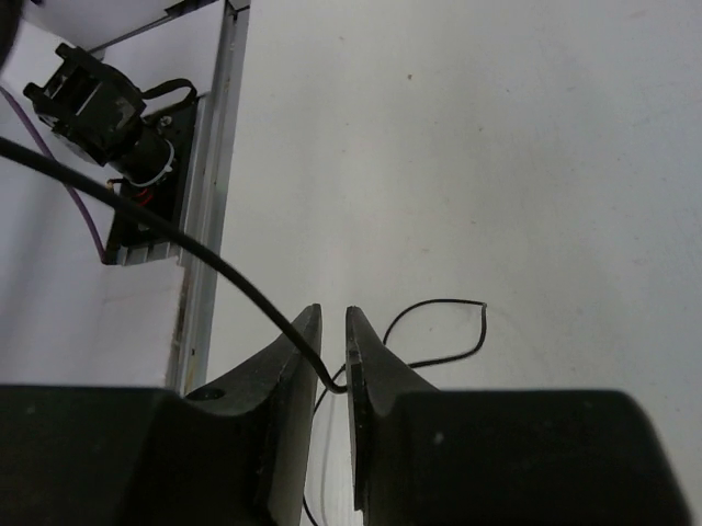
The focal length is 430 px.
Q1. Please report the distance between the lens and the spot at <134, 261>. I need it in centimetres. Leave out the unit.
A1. 47.0

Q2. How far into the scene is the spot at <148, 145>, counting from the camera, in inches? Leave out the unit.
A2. 18.0

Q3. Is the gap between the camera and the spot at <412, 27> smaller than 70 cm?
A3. yes

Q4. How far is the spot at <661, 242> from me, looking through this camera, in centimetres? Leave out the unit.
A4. 29.2

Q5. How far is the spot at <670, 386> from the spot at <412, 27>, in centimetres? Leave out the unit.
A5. 41.3

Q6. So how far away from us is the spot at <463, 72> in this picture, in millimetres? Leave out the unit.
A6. 414

